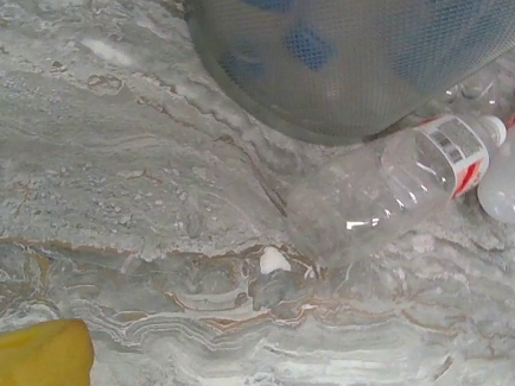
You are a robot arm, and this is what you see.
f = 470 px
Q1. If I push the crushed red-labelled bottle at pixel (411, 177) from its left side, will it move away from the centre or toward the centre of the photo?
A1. away from the centre

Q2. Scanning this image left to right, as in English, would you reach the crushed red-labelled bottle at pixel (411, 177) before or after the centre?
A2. after

